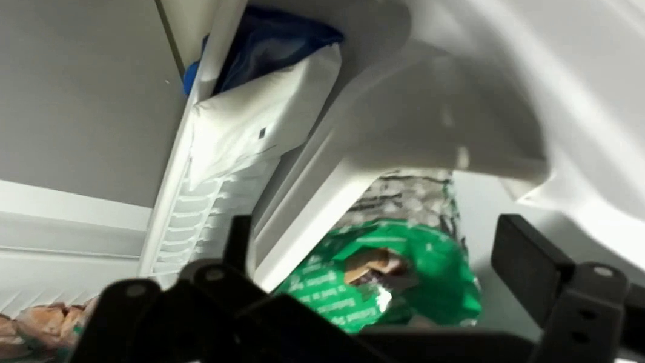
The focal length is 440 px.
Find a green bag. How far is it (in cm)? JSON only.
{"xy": [383, 274], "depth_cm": 24.8}
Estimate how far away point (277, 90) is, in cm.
34.8
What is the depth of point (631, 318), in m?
0.11
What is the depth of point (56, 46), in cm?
79.8
